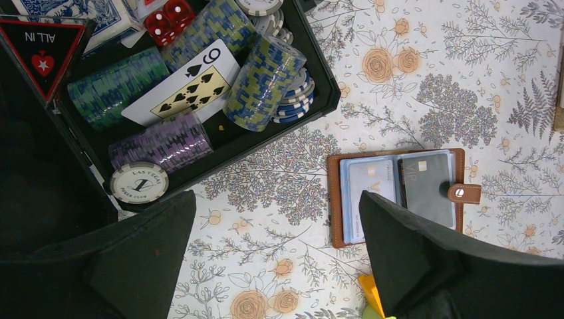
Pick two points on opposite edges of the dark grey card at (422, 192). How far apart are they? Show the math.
Physical size ≈ 4.5 cm
Edge pixels: (405, 194), (447, 190)
Apparent size = √((447 − 405)² + (194 − 190)²) = 42 px
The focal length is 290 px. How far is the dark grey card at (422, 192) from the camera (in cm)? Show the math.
Depth = focal length × physical size / apparent size = 290 × 4.5 / 42 = 31.1 cm
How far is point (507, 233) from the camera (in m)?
0.388
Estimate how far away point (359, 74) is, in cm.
32.0
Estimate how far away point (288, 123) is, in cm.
24.7
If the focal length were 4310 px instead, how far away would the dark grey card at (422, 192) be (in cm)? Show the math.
Depth = focal length × physical size / apparent size = 4310 × 4.5 / 42 = 461.8 cm
